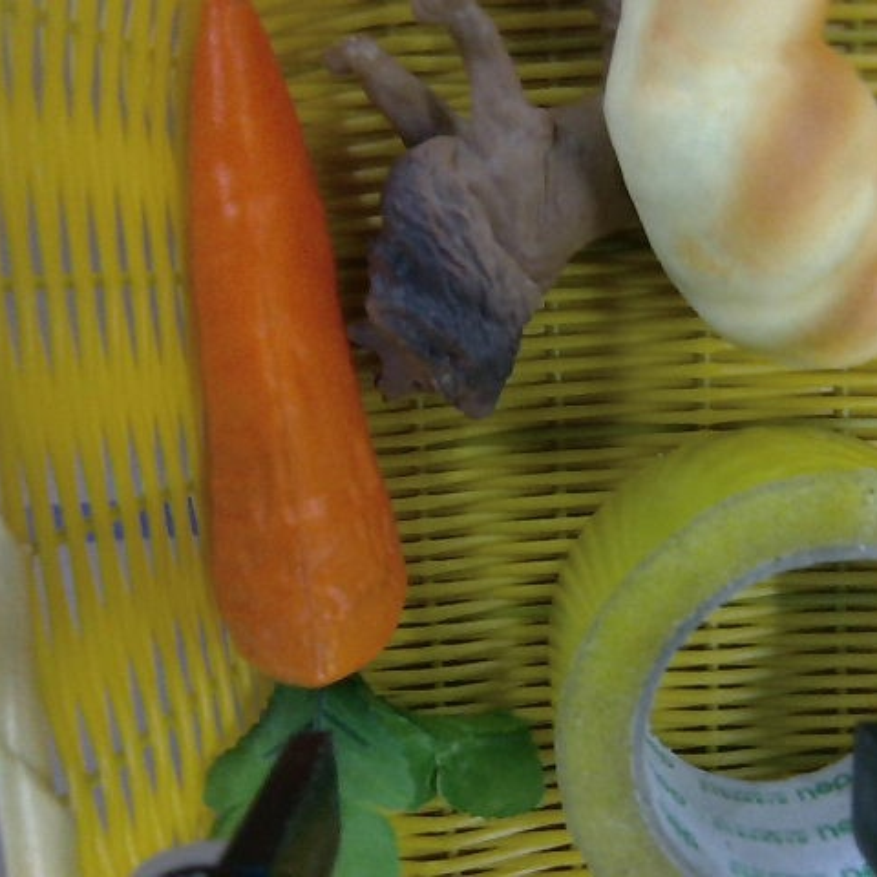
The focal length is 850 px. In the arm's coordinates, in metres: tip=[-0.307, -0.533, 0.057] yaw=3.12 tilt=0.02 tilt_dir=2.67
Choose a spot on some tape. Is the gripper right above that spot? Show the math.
Tape: at (797, 549)
Where the gripper would land: (587, 735)
Offset right in the image ≈ 0.040 m
Offset up in the image ≈ 0.036 m
Image right, in the arm's axes = (cos(yaw), sin(yaw)) = (cos(3.12), sin(3.12)) = (-1.000, 0.022)
Image up, in the arm's axes = (-sin(yaw), cos(yaw)) = (-0.022, -1.000)
Move = offset right · image right + offset up · image up = 0.040 · (-1.000, 0.022) + 0.036 · (-0.022, -1.000) = (-0.041, -0.035) m
Target = tip + move = (-0.307, -0.533) + (-0.041, -0.035) = (-0.348, -0.568) m
Distance to move = √((-0.041)² + (-0.035)²) = 0.054 m
Lined up (within 0.02 m)? 0.054 ≥ 0.02, so no
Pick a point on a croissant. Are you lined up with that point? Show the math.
Croissant: at (797, 183)
Where the gripper would land: (587, 735)
Offset right in the image ≈ 0.035 m
Offset up in the image ≈ 0.100 m
Image right, in the arm's axes = (cos(yaw), sin(yaw)) = (cos(3.12), sin(3.12)) = (-1.000, 0.022)
Image up, in the arm's axes = (-sin(yaw), cos(yaw)) = (-0.022, -1.000)
Move = offset right · image right + offset up · image up = 0.035 · (-1.000, 0.022) + 0.100 · (-0.022, -1.000) = (-0.037, -0.099) m
Target = tip + move = (-0.307, -0.533) + (-0.037, -0.099) = (-0.344, -0.632) m
Distance to move = √((-0.037)² + (-0.099)²) = 0.106 m
Lined up (within 0.02 m)? 0.106 ≥ 0.02, so no
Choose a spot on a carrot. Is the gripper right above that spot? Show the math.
Carrot: at (284, 384)
Where the gripper would land: (587, 735)
Offset right in the image ≈ -0.057 m
Offset up in the image ≈ 0.069 m
Image right, in the arm's axes = (cos(yaw), sin(yaw)) = (cos(3.12), sin(3.12)) = (-1.000, 0.022)
Image up, in the arm's axes = (-sin(yaw), cos(yaw)) = (-0.022, -1.000)
Move = offset right · image right + offset up · image up = -0.057 · (-1.000, 0.022) + 0.069 · (-0.022, -1.000) = (0.055, -0.070) m
Target = tip + move = (-0.307, -0.533) + (0.055, -0.070) = (-0.252, -0.603) m
Distance to move = √(0.055² + (-0.070)²) = 0.089 m
Lined up (within 0.02 m)? 0.089 ≥ 0.02, so no
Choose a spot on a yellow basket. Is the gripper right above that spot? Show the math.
Yellow basket: at (66, 366)
Where the gripper would land: (587, 735)
Offset right in the image ≈ -0.093 m
Offset up in the image ≈ 0.073 m
Image right, in the arm's axes = (cos(yaw), sin(yaw)) = (cos(3.12), sin(3.12)) = (-1.000, 0.022)
Image up, in the arm's axes = (-sin(yaw), cos(yaw)) = (-0.022, -1.000)
Move = offset right · image right + offset up · image up = -0.093 · (-1.000, 0.022) + 0.073 · (-0.022, -1.000) = (0.091, -0.075) m
Target = tip + move = (-0.307, -0.533) + (0.091, -0.075) = (-0.216, -0.608) m
Distance to move = √(0.091² + (-0.075)²) = 0.118 m
Lined up (within 0.02 m)? 0.118 ≥ 0.02, so no
